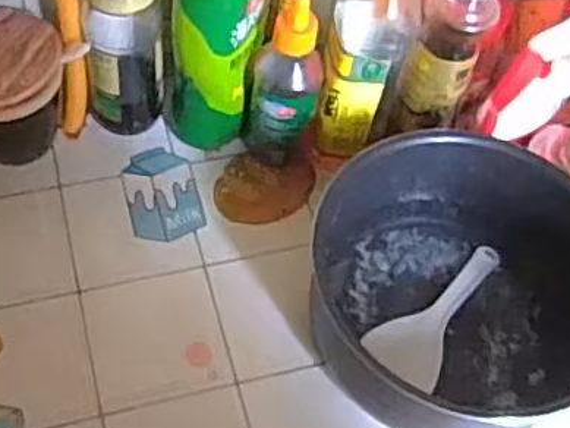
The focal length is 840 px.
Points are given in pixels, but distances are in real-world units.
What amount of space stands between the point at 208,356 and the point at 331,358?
0.297 feet

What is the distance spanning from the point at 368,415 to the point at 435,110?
9.50 inches

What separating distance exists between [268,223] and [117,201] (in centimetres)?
12.6

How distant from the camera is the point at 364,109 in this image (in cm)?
65.5

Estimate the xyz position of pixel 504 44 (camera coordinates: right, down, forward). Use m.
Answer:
(0.191, -0.148, 0.733)

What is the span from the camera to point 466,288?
661 mm

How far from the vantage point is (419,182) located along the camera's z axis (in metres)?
0.671

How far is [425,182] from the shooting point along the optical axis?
0.671 m

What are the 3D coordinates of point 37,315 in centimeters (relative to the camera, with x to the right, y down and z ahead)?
(-18.6, 7.6, 62.4)

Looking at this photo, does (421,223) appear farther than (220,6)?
Yes

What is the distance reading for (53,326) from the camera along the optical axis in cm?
62.1

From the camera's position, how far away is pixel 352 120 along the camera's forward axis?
26.21 inches

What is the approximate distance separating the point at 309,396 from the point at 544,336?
18.7 cm

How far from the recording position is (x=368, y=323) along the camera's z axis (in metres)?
0.647

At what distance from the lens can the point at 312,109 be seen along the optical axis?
0.667m

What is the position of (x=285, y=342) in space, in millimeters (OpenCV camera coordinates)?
(0, 96, 633)

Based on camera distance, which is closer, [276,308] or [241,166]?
[276,308]

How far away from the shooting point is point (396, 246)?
2.251 ft

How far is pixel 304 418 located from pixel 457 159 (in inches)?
8.99

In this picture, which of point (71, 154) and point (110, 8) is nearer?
point (110, 8)

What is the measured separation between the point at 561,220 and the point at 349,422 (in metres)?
0.215
